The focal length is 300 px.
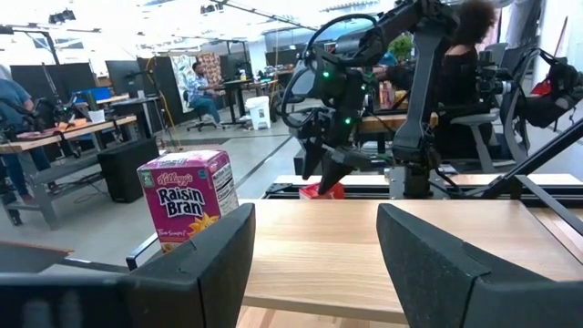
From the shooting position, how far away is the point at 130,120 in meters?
3.567

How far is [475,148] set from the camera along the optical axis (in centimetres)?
174.9

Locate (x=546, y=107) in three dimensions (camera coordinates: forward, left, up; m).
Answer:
(1.664, -1.441, 0.338)

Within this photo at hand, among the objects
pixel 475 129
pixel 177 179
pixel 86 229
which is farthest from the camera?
pixel 86 229

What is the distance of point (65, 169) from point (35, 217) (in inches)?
22.75

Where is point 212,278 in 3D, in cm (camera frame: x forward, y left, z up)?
(6.3, 1.7, -2.4)

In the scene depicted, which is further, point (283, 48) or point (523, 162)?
point (283, 48)

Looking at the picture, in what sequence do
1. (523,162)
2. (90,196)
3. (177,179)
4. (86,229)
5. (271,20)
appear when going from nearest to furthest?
(177,179) → (523,162) → (86,229) → (90,196) → (271,20)

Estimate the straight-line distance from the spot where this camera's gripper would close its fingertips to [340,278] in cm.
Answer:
18.6

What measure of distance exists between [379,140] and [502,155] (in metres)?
0.871

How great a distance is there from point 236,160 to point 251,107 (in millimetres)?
1620

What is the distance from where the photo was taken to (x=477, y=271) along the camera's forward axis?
0.199 feet

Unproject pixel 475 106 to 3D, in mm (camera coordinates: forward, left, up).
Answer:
(1636, -1020, 337)

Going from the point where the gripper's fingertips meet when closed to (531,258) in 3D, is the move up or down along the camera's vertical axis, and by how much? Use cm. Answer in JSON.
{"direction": "down", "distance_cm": 6.4}

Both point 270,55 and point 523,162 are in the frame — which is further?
point 270,55

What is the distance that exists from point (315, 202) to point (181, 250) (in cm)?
36.4

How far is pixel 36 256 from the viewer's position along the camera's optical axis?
7.561ft

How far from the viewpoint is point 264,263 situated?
1.002 ft

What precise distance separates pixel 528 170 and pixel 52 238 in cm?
331.5

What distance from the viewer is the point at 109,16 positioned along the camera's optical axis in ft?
13.893

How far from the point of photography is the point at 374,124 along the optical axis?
156.7cm

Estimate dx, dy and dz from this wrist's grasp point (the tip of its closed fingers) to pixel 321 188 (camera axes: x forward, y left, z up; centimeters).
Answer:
(41.3, -3.9, -1.9)

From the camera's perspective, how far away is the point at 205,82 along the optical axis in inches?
188.11

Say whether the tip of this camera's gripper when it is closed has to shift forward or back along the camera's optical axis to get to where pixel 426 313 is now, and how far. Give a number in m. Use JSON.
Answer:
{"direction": "back", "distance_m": 0.035}

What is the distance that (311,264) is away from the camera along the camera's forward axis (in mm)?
296

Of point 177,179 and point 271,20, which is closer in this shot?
point 177,179

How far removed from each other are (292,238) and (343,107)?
24.2 cm
